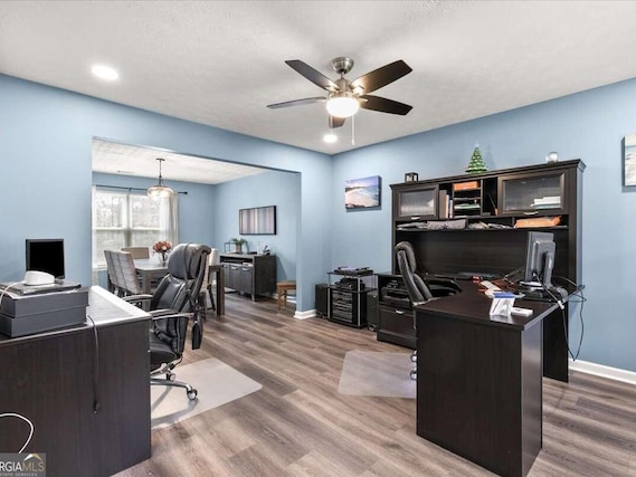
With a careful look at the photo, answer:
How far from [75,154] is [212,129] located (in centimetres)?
143

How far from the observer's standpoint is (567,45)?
2.19 m

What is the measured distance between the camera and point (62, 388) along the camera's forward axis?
1.64 m

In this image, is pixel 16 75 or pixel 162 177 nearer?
pixel 16 75

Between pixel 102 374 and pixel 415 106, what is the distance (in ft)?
11.0

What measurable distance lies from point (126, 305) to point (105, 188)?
19.4ft

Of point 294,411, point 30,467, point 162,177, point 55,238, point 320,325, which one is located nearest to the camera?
point 30,467

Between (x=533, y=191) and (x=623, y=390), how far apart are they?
1.82 m

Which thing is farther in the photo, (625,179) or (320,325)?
(320,325)

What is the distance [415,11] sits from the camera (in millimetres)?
1900

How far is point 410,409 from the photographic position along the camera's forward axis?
7.82 ft

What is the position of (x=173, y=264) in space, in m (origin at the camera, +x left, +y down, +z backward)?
(1.21, 0.22, -2.80)

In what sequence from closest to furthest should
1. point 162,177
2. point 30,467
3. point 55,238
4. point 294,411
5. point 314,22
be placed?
point 30,467
point 314,22
point 294,411
point 55,238
point 162,177

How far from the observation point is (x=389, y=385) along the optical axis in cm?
278

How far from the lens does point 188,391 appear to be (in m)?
2.60

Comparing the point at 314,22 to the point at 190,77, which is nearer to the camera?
the point at 314,22

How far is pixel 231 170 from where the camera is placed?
6.67 meters

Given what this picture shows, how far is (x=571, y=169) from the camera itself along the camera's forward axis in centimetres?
275

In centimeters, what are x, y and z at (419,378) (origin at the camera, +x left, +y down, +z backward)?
(-64, 87, -201)

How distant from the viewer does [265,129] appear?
13.3ft

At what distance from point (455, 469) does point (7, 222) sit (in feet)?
12.0

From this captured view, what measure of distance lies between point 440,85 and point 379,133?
141 cm

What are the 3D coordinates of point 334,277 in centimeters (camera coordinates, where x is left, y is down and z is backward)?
(-29, 64, -535)
